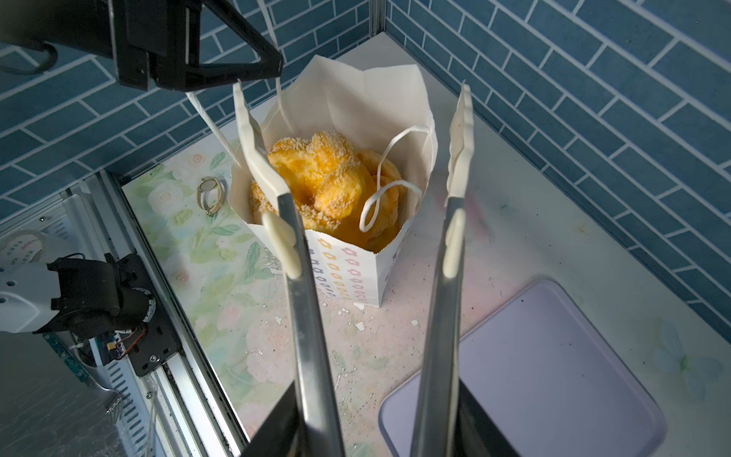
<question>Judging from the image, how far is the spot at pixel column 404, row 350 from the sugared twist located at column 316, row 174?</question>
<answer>0.312 meters</answer>
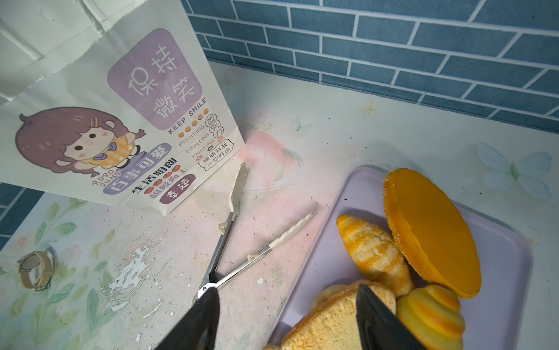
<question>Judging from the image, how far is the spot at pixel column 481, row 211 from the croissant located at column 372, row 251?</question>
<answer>0.204 meters</answer>
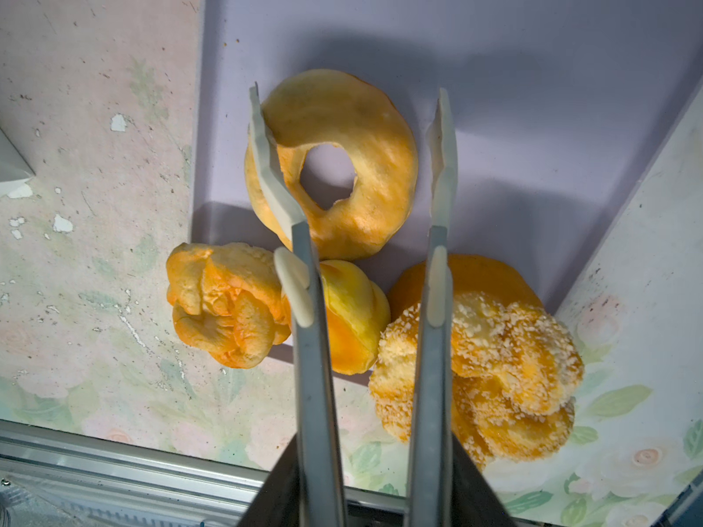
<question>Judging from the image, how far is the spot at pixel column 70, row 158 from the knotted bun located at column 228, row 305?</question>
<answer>0.152 meters</answer>
